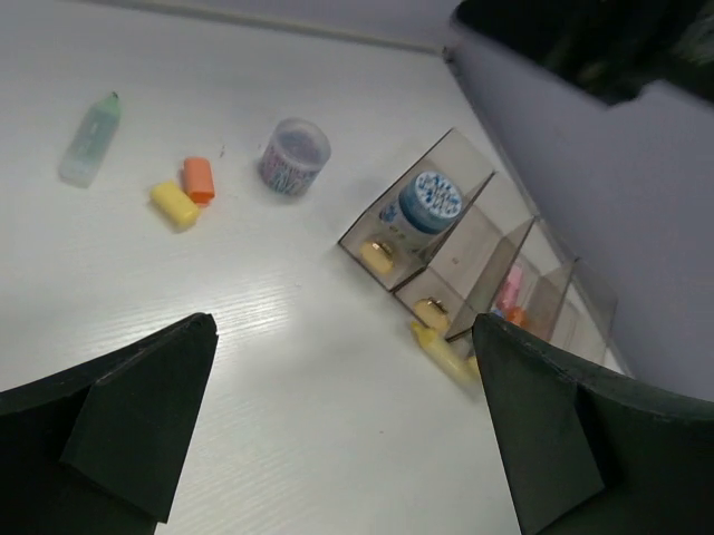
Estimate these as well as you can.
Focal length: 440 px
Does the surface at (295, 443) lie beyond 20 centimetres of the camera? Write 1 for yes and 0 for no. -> 1
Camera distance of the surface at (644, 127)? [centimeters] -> 58.6
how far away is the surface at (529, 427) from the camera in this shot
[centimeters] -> 10.2
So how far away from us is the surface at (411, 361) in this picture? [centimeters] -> 44.1
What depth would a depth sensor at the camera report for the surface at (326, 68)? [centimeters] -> 58.4
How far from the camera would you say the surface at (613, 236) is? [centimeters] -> 64.3
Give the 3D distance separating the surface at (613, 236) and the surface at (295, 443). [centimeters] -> 55.2
